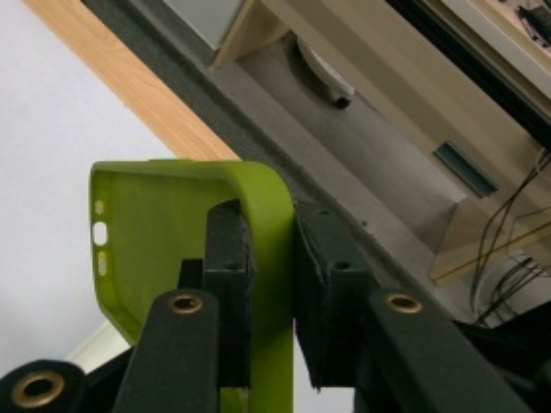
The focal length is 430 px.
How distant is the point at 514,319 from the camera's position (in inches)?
47.48

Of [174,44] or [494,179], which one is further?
[174,44]

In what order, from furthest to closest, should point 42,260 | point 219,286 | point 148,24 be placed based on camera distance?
point 148,24
point 42,260
point 219,286

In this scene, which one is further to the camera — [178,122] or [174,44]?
[174,44]

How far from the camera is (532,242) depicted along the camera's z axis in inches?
54.79

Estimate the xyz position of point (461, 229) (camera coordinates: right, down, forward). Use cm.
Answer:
(72.5, 9.0, 176.9)

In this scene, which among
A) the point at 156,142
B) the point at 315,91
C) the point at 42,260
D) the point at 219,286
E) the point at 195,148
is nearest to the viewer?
the point at 219,286

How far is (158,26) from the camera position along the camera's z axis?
5.348 feet

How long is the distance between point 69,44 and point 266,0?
3.629ft

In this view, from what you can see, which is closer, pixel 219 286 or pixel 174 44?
pixel 219 286

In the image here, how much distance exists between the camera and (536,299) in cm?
148.0

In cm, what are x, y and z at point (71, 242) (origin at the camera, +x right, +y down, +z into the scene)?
(-17.9, 3.2, 35.8)

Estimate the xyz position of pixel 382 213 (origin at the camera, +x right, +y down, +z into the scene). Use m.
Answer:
(0.416, 0.027, 1.740)

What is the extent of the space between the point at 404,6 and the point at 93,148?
0.79m

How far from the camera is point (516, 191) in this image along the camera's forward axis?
1339 millimetres

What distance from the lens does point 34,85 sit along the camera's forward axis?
426 millimetres

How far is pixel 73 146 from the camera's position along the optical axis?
1.353 ft

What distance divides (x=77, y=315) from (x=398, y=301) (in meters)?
0.32

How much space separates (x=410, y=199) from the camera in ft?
6.21

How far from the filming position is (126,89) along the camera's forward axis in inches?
20.36

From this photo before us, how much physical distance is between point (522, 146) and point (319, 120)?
793 mm

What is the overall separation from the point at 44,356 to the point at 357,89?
1345 millimetres

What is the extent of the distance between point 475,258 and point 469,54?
0.78 m
